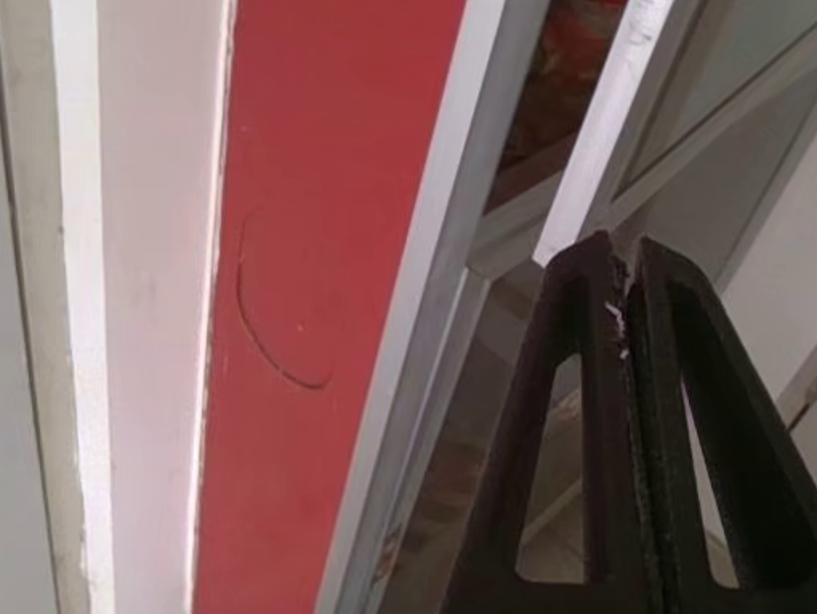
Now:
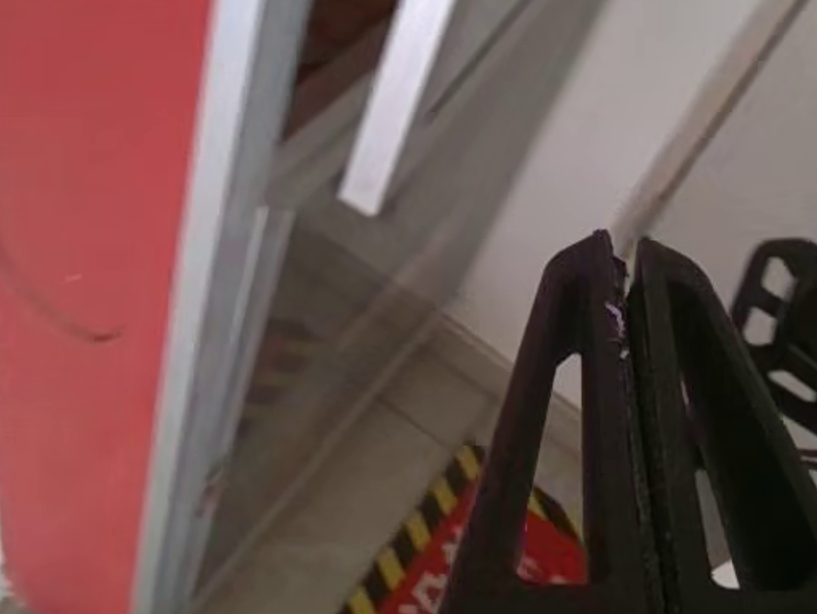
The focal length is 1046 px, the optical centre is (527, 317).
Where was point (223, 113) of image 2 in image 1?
[443, 172]
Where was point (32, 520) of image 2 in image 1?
[226, 574]
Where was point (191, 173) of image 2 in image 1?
[410, 226]
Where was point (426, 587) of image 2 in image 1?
out of view
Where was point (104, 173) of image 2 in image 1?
[339, 228]
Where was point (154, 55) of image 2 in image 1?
[393, 124]
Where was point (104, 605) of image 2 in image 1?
out of view
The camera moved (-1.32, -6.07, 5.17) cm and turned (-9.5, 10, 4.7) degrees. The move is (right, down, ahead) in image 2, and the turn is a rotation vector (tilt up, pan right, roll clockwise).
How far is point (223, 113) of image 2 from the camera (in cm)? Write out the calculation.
In image 1: (443, 172)
Lens distortion: small
Corrected for the turn = (443, 172) rotated by (9.5, -10, -4.7) degrees = (227, -3)
Shift in y = -3 − 113 = -116 px
Pixels from centre = -3 − 317 = -320 px
Depth = (focal length × move down − pixels from centre × move ahead) ÷ shift = (1046 × (-6.07) − (-320) × 5.17) ÷ (-116) = (-6349.22 − (-1654.4)) ÷ (-116) = -4694.82 ÷ (-116) = 40.5 cm
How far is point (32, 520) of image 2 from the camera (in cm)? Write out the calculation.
In image 1: (226, 574)
Lens distortion: small
Corrected for the turn = (226, 574) rotated by (9.5, -10, -4.7) degrees = (44, 438)
Shift in y = 438 − 520 = -82 px
Pixels from centre = 438 − 317 = 121 px
Depth = (focal length × move down − pixels from centre × move ahead) ÷ shift = (1046 × (-6.07) − 121 × 5.17) ÷ (-82) = (-6349.22 − 625.57) ÷ (-82) = -6974.79 ÷ (-82) = 85.1 cm
